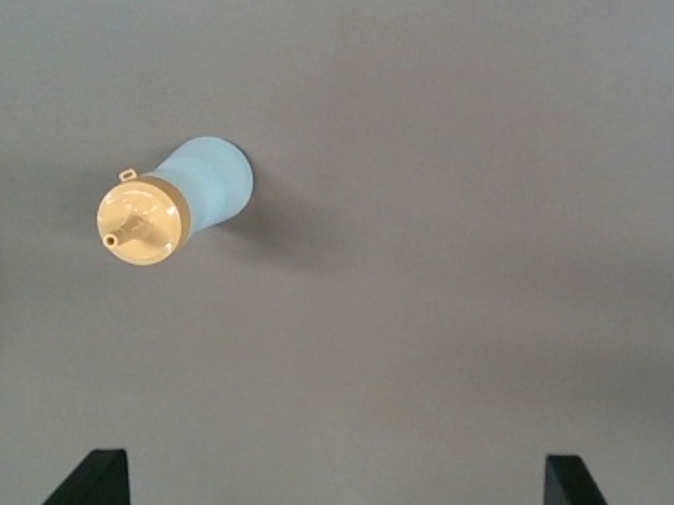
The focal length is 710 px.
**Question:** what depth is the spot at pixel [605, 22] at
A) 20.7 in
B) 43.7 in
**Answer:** A)

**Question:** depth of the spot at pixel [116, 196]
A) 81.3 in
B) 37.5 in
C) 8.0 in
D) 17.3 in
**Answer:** D)

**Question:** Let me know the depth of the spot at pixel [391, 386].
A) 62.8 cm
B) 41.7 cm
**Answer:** A)

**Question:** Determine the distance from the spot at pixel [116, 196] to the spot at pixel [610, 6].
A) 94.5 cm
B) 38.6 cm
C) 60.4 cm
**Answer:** B)

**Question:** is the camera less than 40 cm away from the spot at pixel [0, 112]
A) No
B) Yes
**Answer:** A)

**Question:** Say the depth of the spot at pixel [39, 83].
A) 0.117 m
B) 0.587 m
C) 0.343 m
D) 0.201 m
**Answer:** B)

